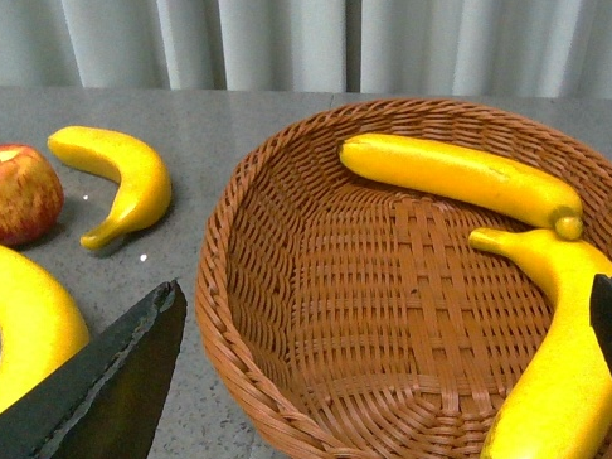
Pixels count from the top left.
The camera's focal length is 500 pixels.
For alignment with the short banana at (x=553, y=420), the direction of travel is right.
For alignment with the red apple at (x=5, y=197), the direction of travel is left.
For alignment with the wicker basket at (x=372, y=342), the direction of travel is right.
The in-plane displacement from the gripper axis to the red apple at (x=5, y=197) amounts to 23 centimeters left and 11 centimeters down.
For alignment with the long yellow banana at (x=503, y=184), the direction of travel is right.
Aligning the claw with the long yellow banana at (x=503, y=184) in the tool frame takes 11 centimeters right and 11 centimeters down.
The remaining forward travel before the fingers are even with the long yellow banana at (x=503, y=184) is 22 centimeters.
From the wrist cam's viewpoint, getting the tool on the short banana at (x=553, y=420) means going down.
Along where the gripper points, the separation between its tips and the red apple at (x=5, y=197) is 21 centimeters.
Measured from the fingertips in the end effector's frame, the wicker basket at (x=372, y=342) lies 1 centimeter right, 14 centimeters down and 12 centimeters forward.
